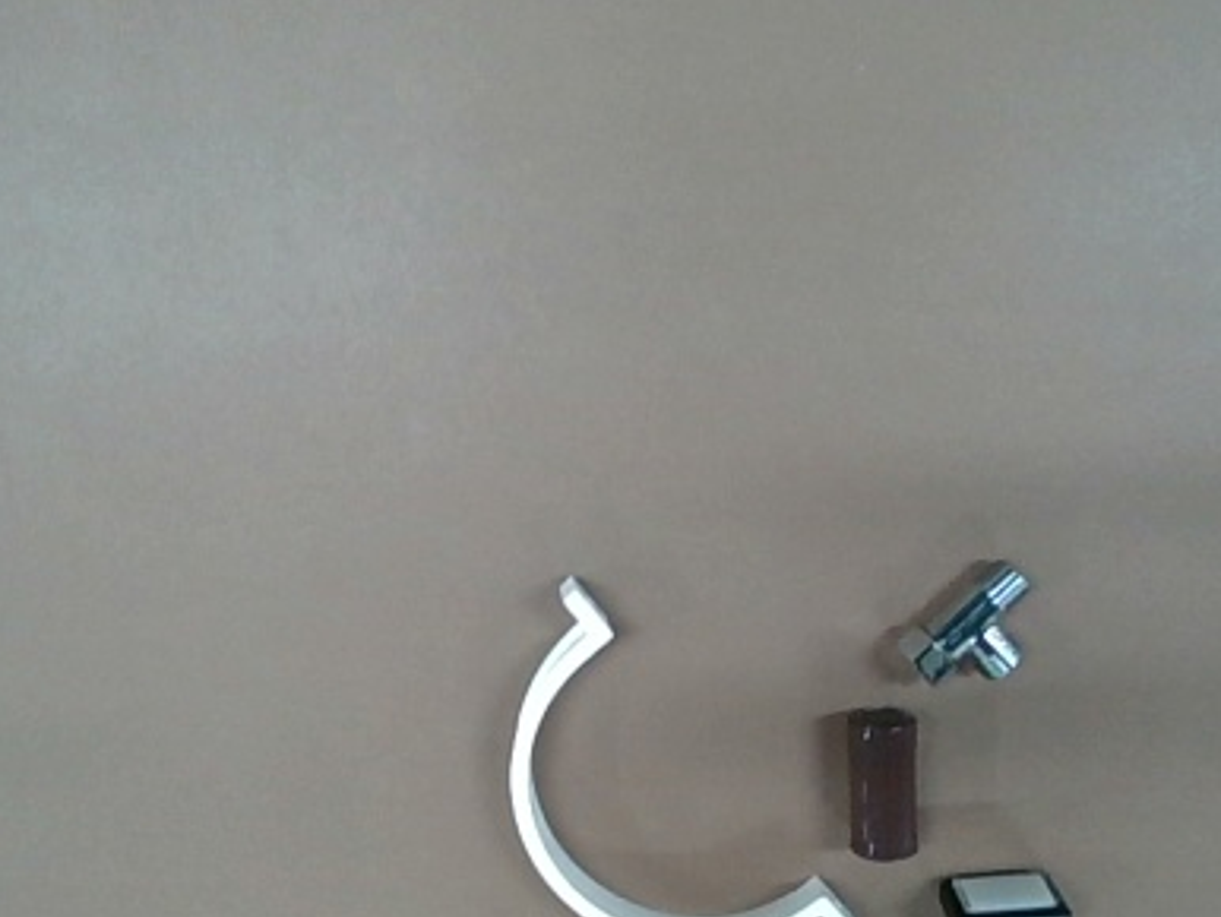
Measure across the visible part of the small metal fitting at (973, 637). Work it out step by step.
True span ≈ 5.7 cm
Endpoints: (928, 681), (1028, 585)
Span in the image = √((1028 − 928)² + (681 − 585)²) = 139 px
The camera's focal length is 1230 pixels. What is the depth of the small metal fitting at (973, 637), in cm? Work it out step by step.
Distance = focal length × true span ÷ span in the image = 1230 × 5.7 ÷ 139 = 50.4 cm
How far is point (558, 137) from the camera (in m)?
0.478
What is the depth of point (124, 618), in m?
0.517
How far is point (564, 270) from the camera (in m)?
0.490
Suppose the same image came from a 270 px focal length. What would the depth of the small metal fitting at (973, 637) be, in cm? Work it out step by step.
Distance = focal length × true span ÷ span in the image = 270 × 5.7 ÷ 139 = 11.1 cm
